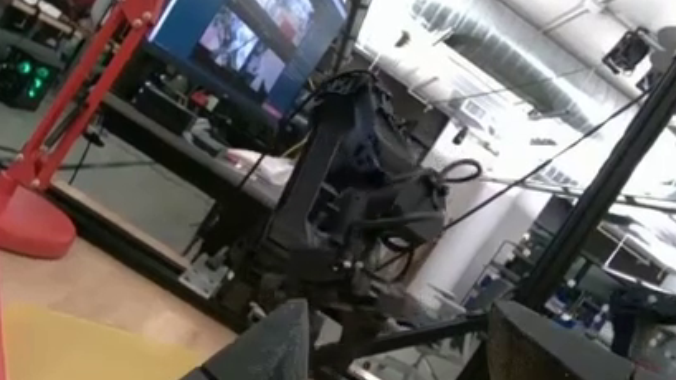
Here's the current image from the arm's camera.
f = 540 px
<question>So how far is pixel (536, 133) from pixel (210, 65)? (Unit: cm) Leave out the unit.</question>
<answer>465.4</answer>
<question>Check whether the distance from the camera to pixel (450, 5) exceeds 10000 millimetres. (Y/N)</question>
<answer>N</answer>
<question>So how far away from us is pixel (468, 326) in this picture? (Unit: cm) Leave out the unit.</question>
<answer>77.0</answer>
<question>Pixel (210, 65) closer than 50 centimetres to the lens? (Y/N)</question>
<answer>N</answer>
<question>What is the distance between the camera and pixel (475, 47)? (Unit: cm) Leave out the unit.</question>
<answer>473.9</answer>
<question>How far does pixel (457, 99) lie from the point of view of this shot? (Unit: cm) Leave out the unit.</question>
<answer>541.7</answer>
